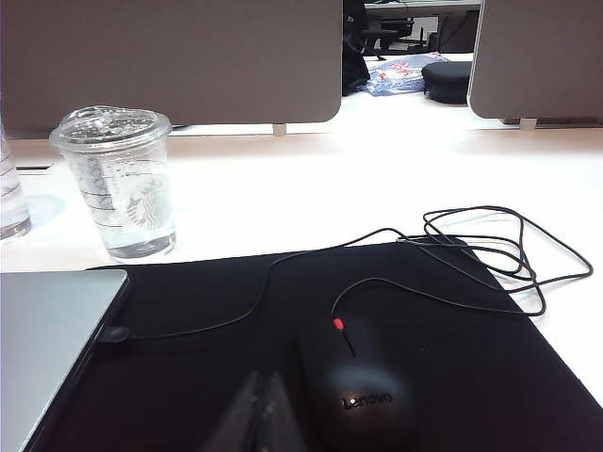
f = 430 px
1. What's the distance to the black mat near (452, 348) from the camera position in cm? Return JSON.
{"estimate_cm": 29.3}
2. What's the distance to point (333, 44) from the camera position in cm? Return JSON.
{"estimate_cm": 63.2}
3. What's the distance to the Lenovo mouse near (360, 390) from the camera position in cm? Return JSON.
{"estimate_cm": 23.4}
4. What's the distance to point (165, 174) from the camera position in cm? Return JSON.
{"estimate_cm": 38.3}
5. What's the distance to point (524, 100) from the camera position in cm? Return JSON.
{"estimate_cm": 66.7}
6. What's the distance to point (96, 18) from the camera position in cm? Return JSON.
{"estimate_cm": 61.8}
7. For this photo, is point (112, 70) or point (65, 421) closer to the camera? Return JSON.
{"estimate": "point (65, 421)"}
